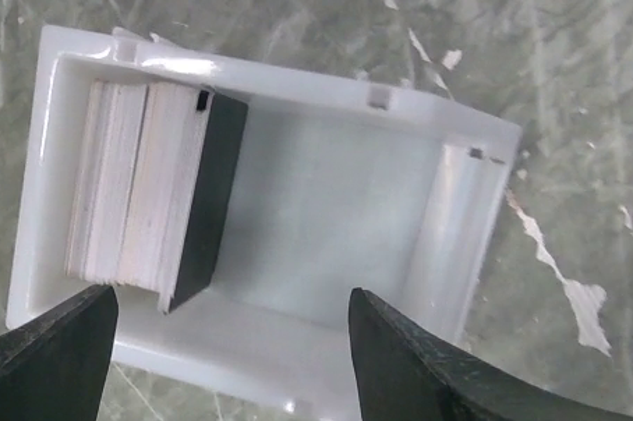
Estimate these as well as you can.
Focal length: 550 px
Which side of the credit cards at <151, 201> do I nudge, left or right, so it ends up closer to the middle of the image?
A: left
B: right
A
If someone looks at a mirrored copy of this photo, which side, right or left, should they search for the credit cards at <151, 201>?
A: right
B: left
A
